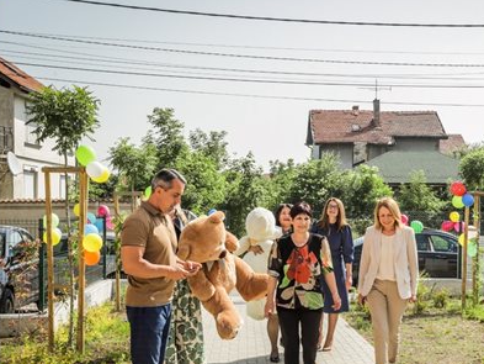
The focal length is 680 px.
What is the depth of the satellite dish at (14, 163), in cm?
970.3
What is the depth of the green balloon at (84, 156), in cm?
802.3
